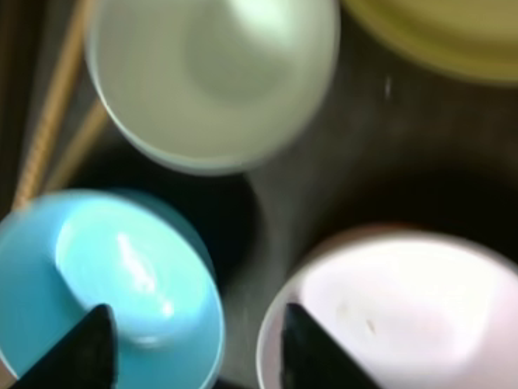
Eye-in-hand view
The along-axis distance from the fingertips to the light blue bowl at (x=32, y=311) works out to 12cm.
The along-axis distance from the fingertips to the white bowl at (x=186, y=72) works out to 9cm.
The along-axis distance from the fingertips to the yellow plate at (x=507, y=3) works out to 13cm.
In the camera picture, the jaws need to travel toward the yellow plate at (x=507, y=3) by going up.
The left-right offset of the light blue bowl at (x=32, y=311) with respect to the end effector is 9cm left.
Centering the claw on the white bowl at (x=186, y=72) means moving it 0cm left and 4cm up.
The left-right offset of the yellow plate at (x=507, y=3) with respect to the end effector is 13cm right.
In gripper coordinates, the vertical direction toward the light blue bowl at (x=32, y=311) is down.
